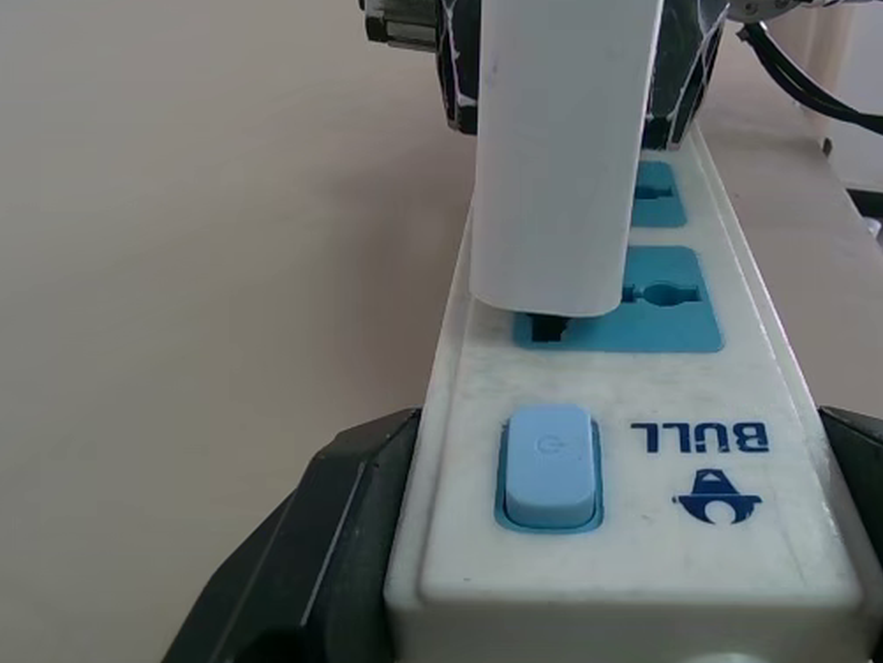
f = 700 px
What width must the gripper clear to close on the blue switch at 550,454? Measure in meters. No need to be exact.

0.01 meters

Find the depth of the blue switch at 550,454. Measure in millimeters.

86 millimeters

